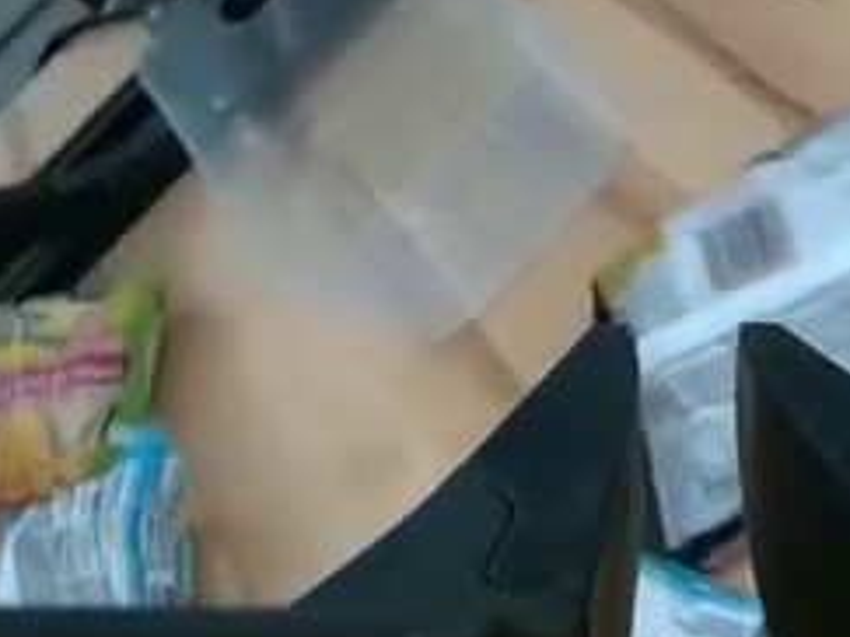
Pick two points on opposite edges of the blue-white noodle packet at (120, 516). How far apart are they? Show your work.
True size ≈ 6.7 cm
Endpoints: (15, 516), (183, 516)
Size in the image = 183 − 15 = 168 px
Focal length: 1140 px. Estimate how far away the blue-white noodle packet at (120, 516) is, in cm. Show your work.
Depth = focal length × true size / size in the image = 1140 × 6.7 / 168 = 45.5 cm
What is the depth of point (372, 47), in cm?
55.3
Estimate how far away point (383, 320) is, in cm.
46.6
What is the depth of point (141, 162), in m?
0.57
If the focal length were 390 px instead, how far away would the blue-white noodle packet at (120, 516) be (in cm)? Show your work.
Depth = focal length × true size / size in the image = 390 × 6.7 / 168 = 15.6 cm
